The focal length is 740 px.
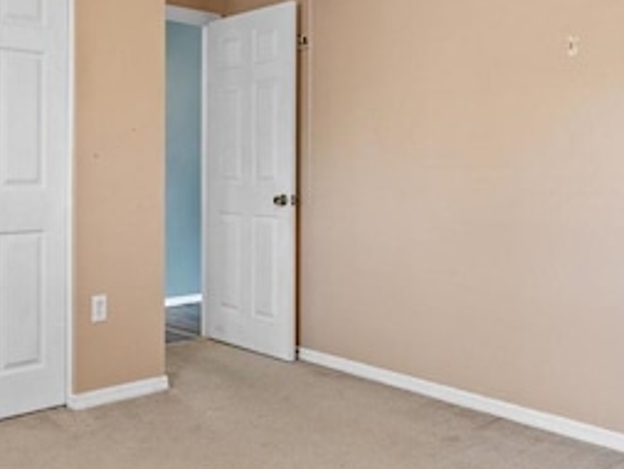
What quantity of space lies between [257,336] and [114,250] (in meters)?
1.28

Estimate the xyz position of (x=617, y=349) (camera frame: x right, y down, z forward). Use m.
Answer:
(1.16, 0.43, 3.02)

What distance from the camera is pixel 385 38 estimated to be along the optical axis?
3753 millimetres

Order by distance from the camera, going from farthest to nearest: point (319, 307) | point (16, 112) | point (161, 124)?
point (319, 307) > point (161, 124) > point (16, 112)

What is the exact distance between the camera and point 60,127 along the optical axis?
3.13 meters

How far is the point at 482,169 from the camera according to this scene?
3403 millimetres

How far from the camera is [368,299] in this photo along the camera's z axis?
154 inches

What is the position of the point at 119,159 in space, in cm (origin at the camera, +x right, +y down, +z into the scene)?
(-90, -35, 336)

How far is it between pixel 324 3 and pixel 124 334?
6.75ft

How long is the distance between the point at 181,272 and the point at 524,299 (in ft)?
11.2

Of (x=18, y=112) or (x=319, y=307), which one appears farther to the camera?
(x=319, y=307)

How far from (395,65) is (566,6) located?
88 centimetres

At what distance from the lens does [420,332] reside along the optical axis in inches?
145

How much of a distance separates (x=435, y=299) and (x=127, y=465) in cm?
166

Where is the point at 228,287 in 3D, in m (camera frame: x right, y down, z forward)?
(-0.54, 0.32, 4.57)

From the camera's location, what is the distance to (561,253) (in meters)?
3.16

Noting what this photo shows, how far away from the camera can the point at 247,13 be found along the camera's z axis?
433 centimetres

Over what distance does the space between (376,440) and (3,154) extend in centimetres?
192

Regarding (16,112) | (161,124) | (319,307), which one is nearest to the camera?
(16,112)

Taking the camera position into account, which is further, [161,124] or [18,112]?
[161,124]

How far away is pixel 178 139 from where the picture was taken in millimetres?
5986

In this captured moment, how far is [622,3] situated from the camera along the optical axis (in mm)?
2942

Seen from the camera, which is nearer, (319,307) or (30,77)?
(30,77)
